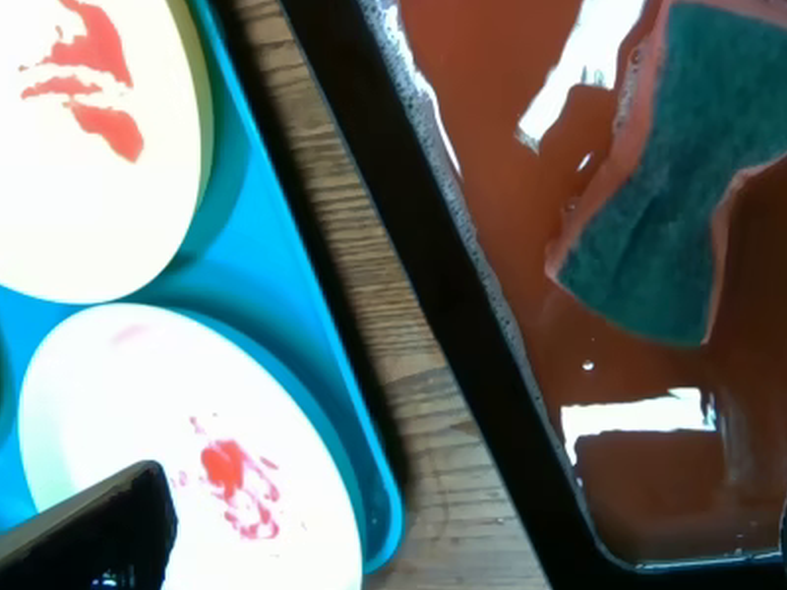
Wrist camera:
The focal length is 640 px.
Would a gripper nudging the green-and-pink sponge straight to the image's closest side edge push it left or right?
right
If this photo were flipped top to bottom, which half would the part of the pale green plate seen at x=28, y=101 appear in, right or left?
left
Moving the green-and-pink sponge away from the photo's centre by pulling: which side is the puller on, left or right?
right
